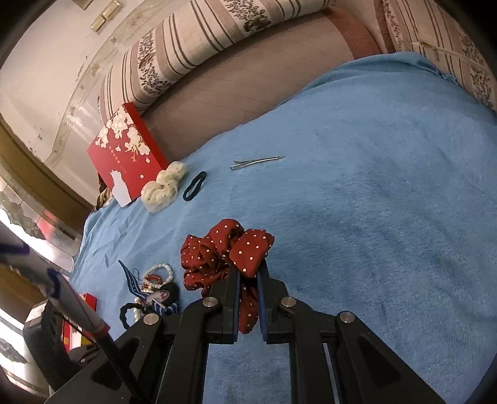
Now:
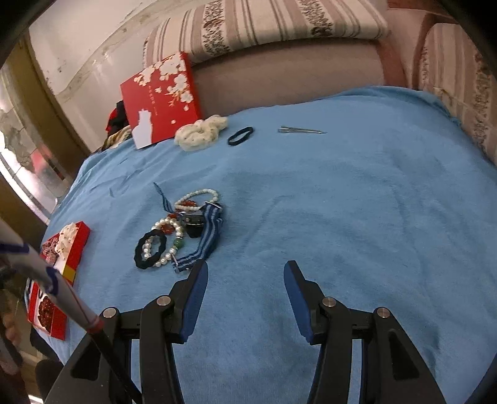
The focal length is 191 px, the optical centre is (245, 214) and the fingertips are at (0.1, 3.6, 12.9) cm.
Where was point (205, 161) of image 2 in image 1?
[167, 224]
